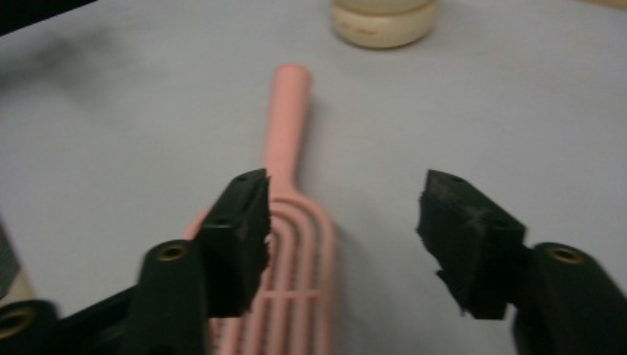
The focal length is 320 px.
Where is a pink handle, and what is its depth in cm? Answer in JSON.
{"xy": [293, 77], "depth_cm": 22.5}
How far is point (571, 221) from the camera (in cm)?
17.8
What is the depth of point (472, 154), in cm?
21.4
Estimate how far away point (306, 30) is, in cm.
33.4
